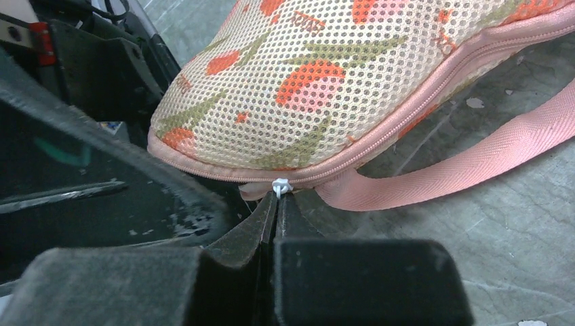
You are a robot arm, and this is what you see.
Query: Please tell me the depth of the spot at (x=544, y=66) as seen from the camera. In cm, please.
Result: About 14.1 centimeters.
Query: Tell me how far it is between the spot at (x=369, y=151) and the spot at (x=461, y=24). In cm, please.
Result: Around 5.9 centimeters.
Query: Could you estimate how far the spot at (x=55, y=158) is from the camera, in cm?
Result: 8.8 centimeters, roughly.
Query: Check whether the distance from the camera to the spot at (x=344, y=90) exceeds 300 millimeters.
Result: No.
